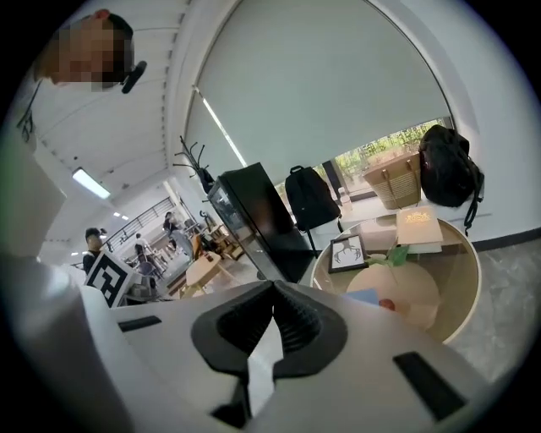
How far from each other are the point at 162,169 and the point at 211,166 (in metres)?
2.60

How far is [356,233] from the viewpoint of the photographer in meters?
0.57

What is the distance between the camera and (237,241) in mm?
1245

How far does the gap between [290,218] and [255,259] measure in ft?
1.70

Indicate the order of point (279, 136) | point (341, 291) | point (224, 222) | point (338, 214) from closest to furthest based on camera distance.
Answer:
point (341, 291), point (338, 214), point (279, 136), point (224, 222)

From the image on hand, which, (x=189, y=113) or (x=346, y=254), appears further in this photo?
(x=189, y=113)

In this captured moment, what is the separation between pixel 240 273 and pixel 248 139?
1.89 m

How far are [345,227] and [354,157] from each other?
549 mm

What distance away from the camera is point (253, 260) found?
1.28 m

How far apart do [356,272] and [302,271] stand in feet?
2.75

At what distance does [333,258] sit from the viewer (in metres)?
0.52

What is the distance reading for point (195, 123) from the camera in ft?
5.38

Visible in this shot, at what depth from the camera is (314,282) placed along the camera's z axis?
485 millimetres

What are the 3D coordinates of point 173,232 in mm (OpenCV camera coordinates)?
(-3077, 436, 3378)

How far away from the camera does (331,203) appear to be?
0.92 metres

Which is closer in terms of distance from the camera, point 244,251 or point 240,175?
point 240,175

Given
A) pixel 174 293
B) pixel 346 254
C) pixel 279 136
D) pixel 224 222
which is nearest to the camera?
pixel 346 254

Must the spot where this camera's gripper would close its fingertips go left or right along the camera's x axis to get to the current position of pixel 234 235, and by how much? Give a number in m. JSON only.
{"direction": "left", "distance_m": 0.362}

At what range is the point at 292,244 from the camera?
115.5 centimetres

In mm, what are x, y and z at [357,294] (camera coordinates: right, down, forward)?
(265, 241, 322)

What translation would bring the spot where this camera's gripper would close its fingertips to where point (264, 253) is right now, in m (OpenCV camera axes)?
(-0.061, 0.230, 0.896)

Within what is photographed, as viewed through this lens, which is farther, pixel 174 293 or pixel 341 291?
pixel 174 293

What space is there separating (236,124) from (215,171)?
103.5 centimetres

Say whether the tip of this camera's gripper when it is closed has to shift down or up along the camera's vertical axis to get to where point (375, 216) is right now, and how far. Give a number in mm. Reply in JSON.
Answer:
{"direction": "up", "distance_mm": 66}

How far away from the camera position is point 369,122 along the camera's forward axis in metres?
0.57

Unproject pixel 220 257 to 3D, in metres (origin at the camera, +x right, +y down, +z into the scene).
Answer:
(-0.668, 0.502, 1.521)

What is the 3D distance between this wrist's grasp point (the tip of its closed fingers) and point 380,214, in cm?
89.7
